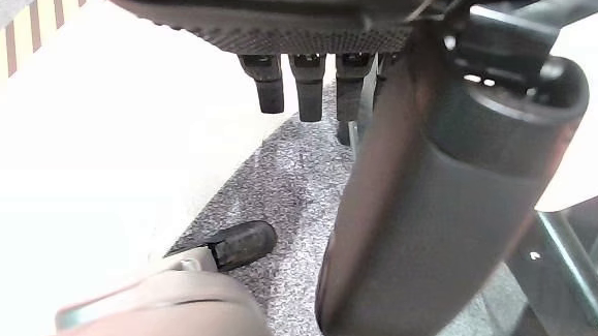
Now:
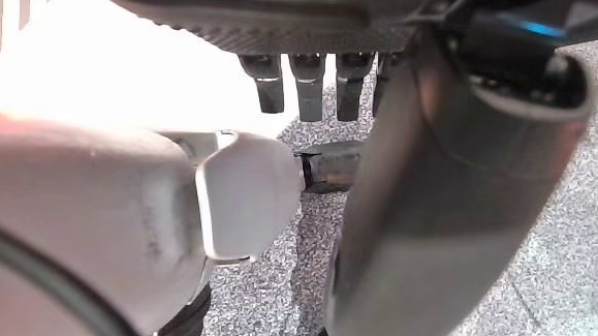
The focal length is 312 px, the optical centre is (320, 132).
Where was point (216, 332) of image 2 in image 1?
out of view
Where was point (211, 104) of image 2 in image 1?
[125, 211]
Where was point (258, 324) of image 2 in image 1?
out of view
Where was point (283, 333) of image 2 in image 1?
out of view
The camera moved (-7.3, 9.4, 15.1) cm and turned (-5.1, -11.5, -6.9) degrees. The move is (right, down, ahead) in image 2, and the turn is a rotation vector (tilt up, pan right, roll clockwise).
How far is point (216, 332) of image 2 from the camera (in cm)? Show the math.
Match in image 1: out of view, so can't triangulate
Depth ≈ 42.3 cm
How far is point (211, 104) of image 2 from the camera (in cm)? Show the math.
Match in image 1: (125, 211)
Lens distortion: small
With the camera's turn undone = (125, 211) rotated by (5.1, 11.5, 6.9) degrees = (200, 158)
Disparity in y = 158 - 104 = 54 px
Pixels from centre = 158 - 132 = 26 px
Depth = (focal length * move down - pixels from centre * move ahead) / disparity = (312 * 9.4 - 26 * 15.1) / 54 = (2932.8 - 392.6) / 54 = 2540.2 / 54 = 47.0 cm
